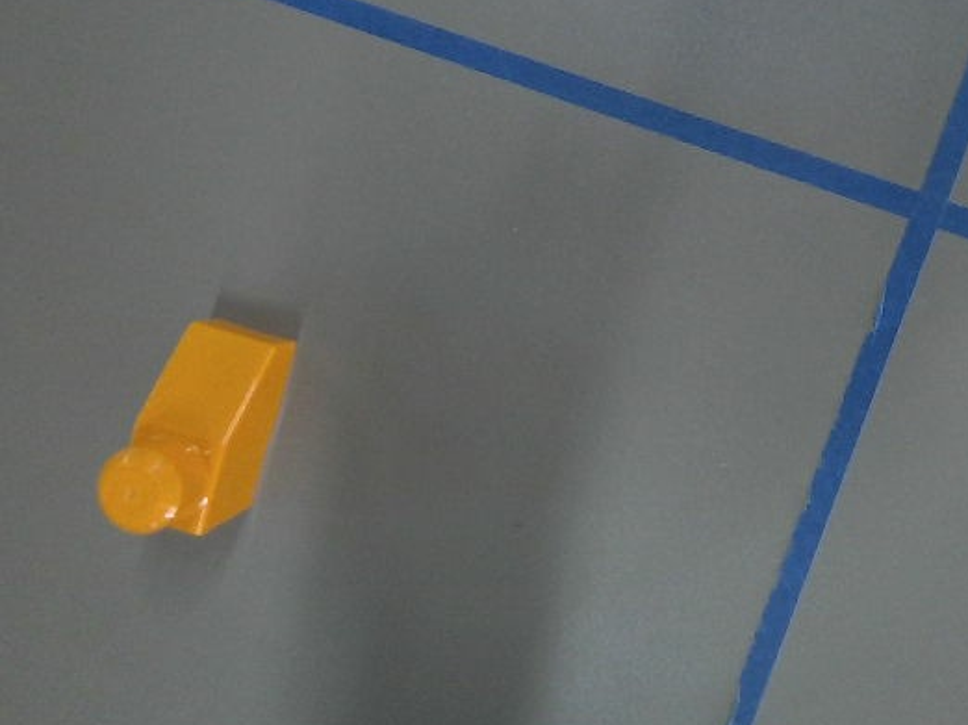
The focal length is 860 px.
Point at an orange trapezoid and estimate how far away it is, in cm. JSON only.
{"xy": [195, 432], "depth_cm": 27.5}
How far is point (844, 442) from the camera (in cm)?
30.1
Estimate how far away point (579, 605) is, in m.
0.307
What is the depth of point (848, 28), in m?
0.296
